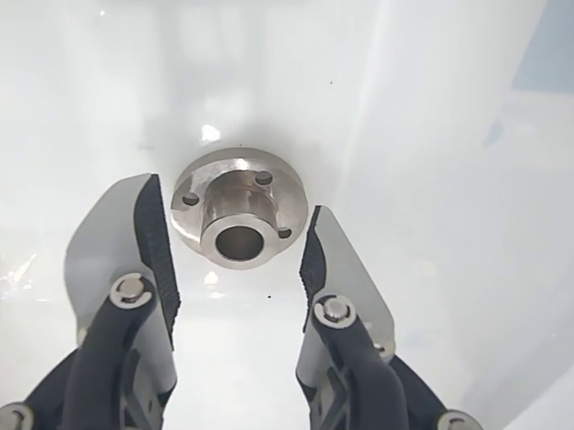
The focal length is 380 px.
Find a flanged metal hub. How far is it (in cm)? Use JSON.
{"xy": [240, 205], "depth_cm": 14.1}
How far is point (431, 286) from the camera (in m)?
0.20
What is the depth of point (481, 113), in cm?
13.5
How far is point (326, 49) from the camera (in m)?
0.12
